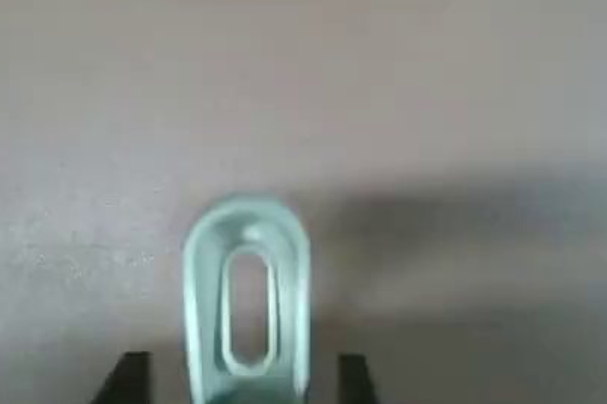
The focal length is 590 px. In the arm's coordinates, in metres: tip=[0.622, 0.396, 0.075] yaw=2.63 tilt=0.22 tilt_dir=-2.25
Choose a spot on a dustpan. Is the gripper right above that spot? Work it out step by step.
Dustpan: at (252, 400)
Where the gripper would land: (245, 380)
Error right in the picture: about 0.002 m
Error up in the picture: about -0.003 m
Picture right, in the arm's axes = (cos(yaw), sin(yaw)) = (cos(2.63), sin(2.63)) = (-0.872, 0.490)
Picture up, in the arm's axes = (-sin(yaw), cos(yaw)) = (-0.490, -0.872)
Move = error right * picture right + error up * picture up = 0.002 * (-0.872, 0.490) + (-0.003) * (-0.490, -0.872) = (0.000, 0.004) m
Target = tip + move = (0.622, 0.396) + (0.000, 0.004) = (0.622, 0.400) m
Distance to move = sqrt(0.000^2 + 0.004^2) = 0.004 m
Lined up (within 0.02 m)? 0.004 < 0.02, so yes
